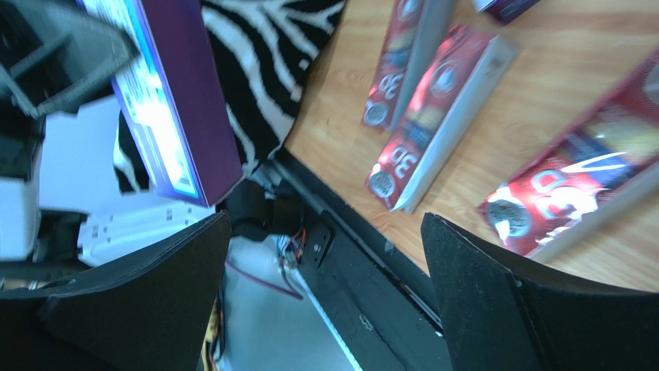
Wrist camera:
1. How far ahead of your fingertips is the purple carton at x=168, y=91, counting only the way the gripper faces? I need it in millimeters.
Close to 58 millimeters.
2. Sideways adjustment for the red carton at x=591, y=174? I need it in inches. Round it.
7 inches right, more or less.
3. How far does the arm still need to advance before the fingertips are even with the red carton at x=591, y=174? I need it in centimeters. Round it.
Approximately 6 centimeters.
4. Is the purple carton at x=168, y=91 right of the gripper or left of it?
Should be left.
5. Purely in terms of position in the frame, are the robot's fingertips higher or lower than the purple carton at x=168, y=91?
The robot's fingertips are lower in the frame.
